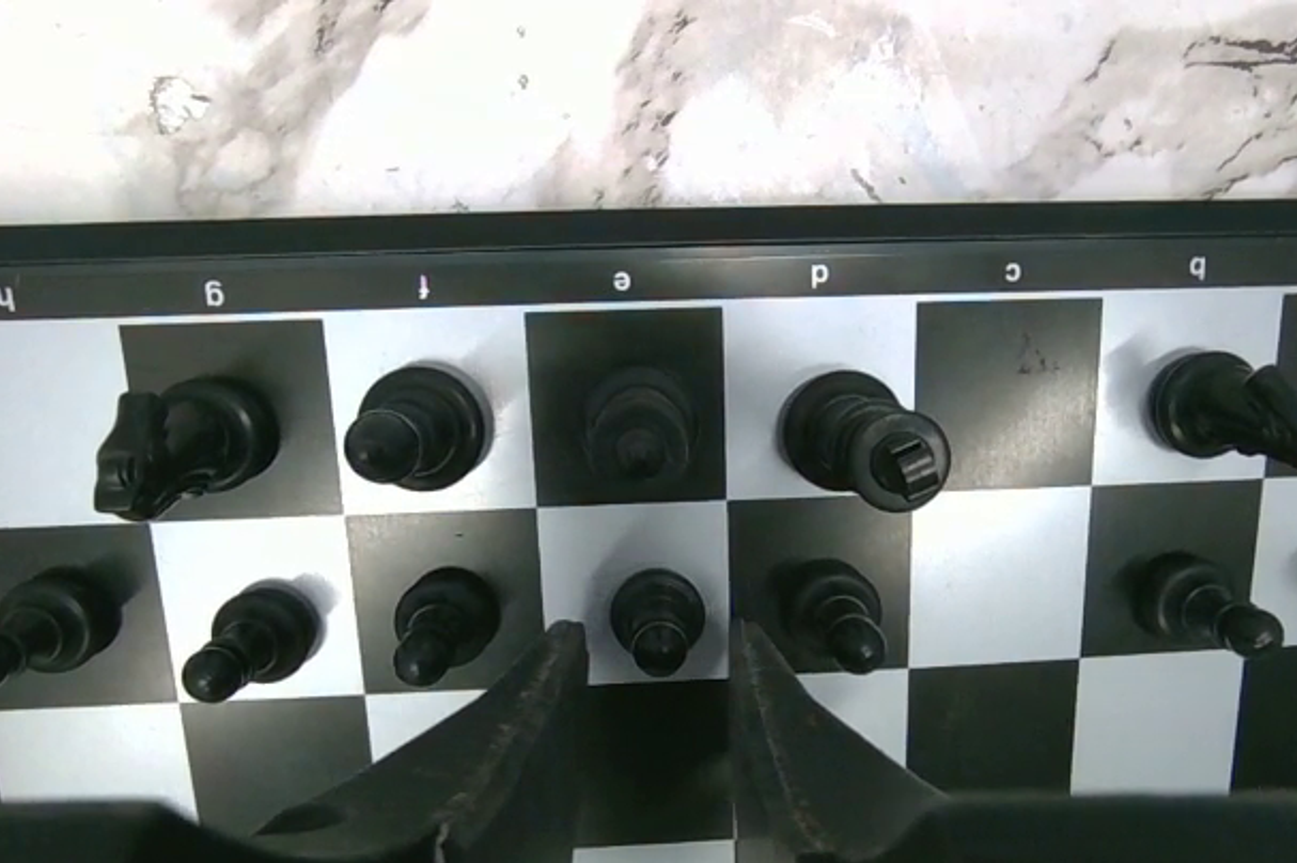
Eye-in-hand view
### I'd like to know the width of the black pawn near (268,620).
15 millimetres

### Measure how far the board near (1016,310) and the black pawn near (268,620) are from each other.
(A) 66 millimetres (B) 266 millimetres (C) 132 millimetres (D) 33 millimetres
C

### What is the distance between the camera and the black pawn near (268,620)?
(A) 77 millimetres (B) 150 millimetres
B

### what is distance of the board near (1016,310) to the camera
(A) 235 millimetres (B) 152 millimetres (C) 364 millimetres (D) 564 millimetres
B

